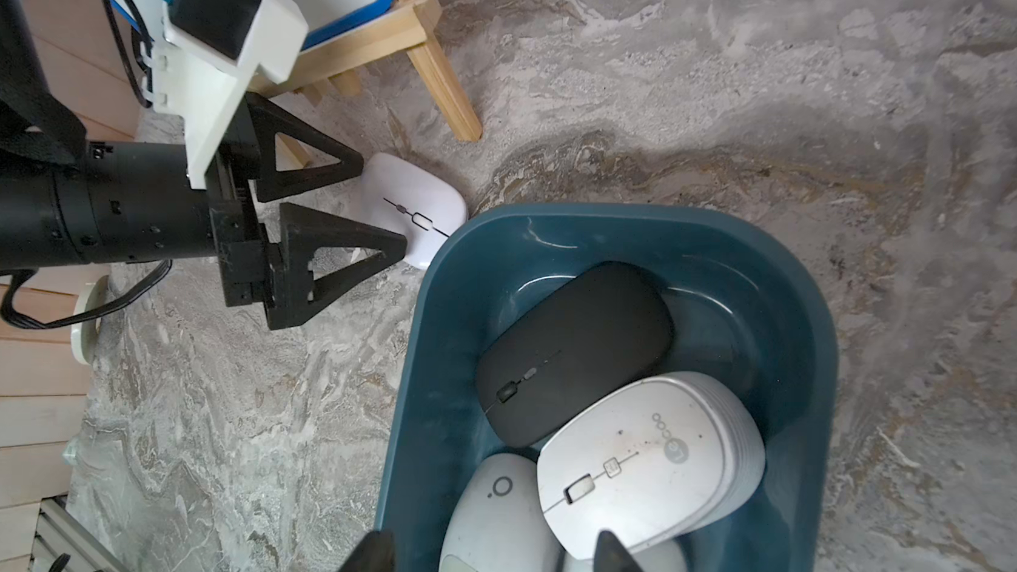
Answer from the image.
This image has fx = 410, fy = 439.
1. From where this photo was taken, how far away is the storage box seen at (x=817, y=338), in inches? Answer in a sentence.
The storage box seen at (x=817, y=338) sits 5.1 in from the camera.
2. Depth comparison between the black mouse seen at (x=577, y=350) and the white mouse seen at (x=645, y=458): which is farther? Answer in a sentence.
Of the two, the black mouse seen at (x=577, y=350) and the white mouse seen at (x=645, y=458), the farther is the black mouse.
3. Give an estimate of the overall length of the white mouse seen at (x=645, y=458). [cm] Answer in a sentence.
Lengthwise, the white mouse seen at (x=645, y=458) comes in at around 10.0 cm.
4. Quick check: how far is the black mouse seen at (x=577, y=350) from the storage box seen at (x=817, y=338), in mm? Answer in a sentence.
distance from the black mouse seen at (x=577, y=350) to the storage box seen at (x=817, y=338) is roughly 100 mm
